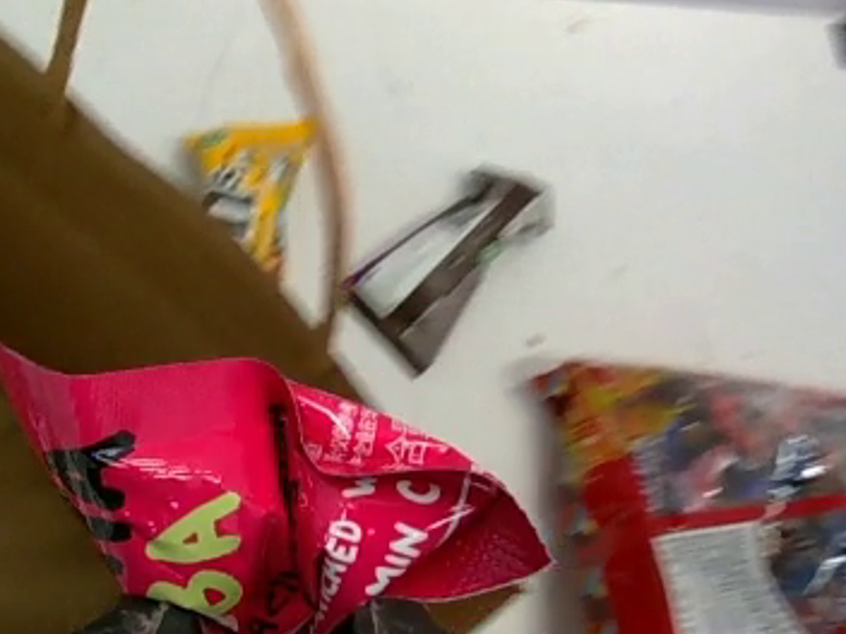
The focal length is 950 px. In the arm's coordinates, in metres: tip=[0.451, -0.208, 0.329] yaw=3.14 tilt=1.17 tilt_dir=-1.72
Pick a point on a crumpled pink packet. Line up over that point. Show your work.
Crumpled pink packet: pixel (265, 500)
Where the gripper would land: (284, 566)
Error right in the picture ≈ -0.010 m
Error up in the picture ≈ 0.004 m
Picture right, in the arm's axes = (cos(yaw), sin(yaw)) = (cos(3.14), sin(3.14)) = (-1.000, 0.002)
Picture up, in the arm's axes = (-sin(yaw), cos(yaw)) = (-0.002, -1.000)
Move = error right × picture right + error up × picture up = -0.010 × (-1.000, 0.002) + 0.004 × (-0.002, -1.000) = (0.010, -0.004) m
Goal = tip + move = (0.451, -0.208) + (0.010, -0.004) = (0.461, -0.212) m
Distance to move = √(0.010² + (-0.004)²) = 0.011 m
Lined up before moving (within 0.02 m)? 0.011 < 0.02, so yes
